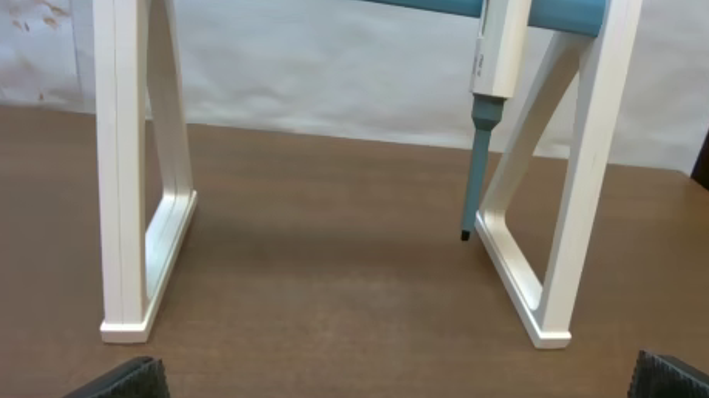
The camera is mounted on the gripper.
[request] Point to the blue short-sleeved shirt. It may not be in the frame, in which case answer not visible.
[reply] not visible
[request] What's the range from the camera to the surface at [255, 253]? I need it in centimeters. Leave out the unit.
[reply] 41.9
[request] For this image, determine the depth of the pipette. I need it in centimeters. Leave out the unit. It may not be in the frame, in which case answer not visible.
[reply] 26.3
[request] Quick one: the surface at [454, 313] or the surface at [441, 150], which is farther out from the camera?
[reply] surface at [441, 150]
